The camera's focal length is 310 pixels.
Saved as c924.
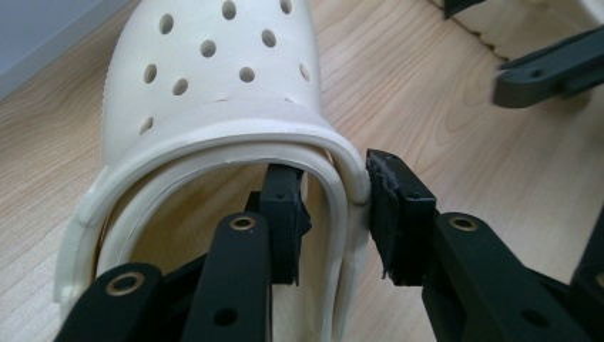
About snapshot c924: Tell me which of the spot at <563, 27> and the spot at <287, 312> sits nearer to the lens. the spot at <287, 312>
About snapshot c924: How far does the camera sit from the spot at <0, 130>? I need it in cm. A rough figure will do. 16 cm
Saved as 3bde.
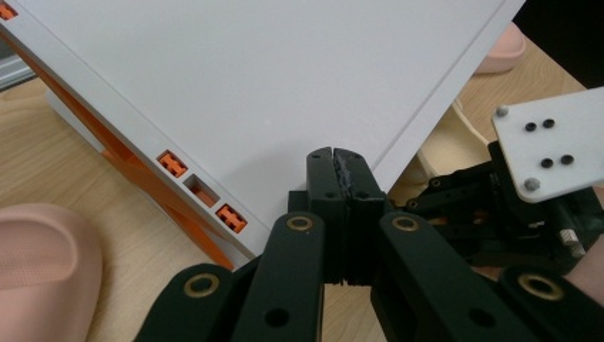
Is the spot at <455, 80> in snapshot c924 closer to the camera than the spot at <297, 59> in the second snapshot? no
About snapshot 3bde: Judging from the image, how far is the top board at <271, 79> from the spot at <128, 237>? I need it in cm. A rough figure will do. 20 cm
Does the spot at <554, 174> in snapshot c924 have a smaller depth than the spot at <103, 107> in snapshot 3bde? no
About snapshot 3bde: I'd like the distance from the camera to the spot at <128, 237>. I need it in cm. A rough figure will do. 25 cm
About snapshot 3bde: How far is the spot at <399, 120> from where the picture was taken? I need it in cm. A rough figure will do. 13 cm
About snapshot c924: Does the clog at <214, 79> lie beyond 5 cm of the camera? yes
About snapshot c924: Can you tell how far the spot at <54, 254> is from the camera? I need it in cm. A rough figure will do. 15 cm
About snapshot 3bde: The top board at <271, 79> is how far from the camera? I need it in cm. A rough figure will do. 12 cm
